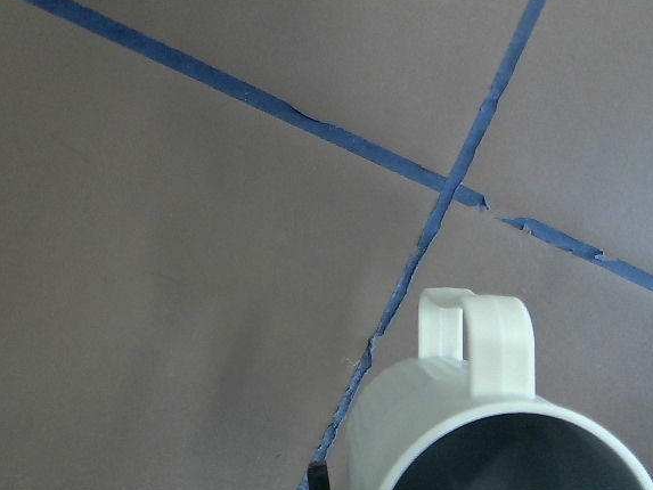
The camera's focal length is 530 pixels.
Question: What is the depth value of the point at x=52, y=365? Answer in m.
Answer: 0.306 m

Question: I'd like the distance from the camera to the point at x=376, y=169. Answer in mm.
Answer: 315 mm

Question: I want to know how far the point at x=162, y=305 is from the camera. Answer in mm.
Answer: 310 mm

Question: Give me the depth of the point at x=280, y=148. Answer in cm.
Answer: 30.1 cm

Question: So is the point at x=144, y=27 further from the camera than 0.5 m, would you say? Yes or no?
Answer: No

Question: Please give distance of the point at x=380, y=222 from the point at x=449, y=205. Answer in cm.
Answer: 4.5 cm

